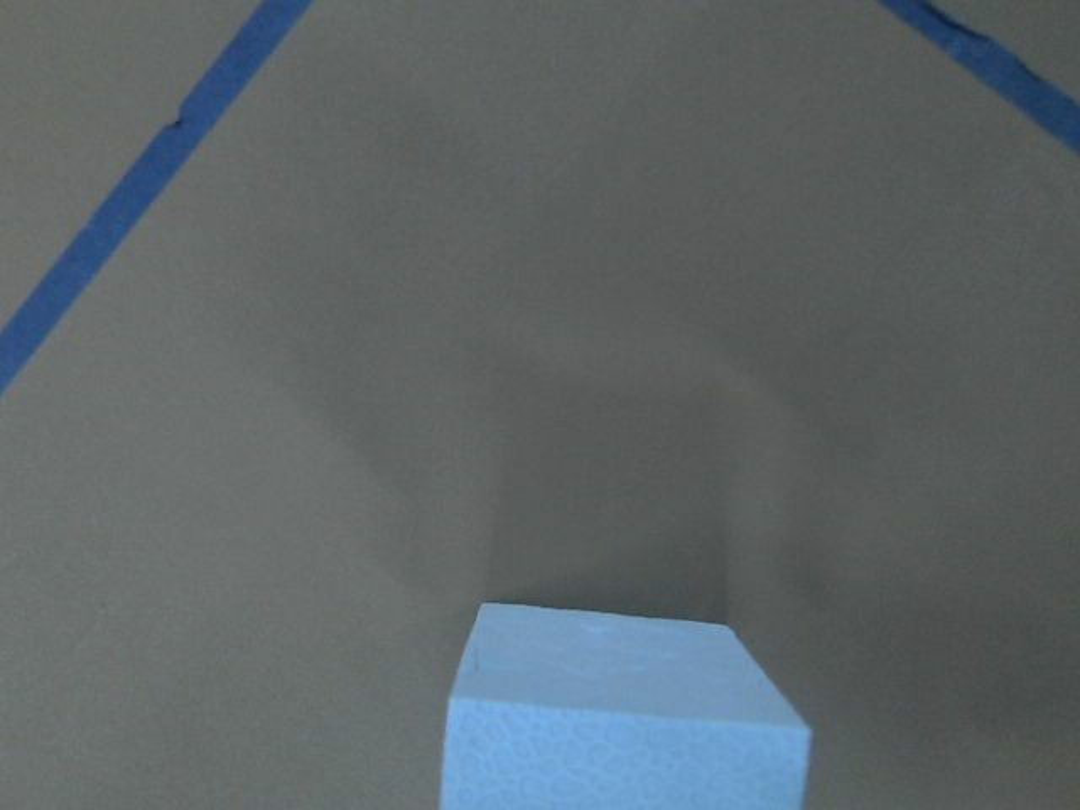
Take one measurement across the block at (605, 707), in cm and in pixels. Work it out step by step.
Actual size ≈ 5.9 cm
Opposite edges: (448, 707), (792, 707)
Size in pixels = 792 − 448 = 344 px
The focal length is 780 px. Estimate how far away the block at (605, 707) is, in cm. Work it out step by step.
Depth = focal length × actual size / size in pixels = 780 × 5.9 / 344 = 13.4 cm
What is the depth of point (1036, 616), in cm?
19.2
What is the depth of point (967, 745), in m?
0.193
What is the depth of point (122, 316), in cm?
19.8
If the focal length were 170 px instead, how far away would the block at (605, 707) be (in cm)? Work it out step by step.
Depth = focal length × actual size / size in pixels = 170 × 5.9 / 344 = 2.9 cm
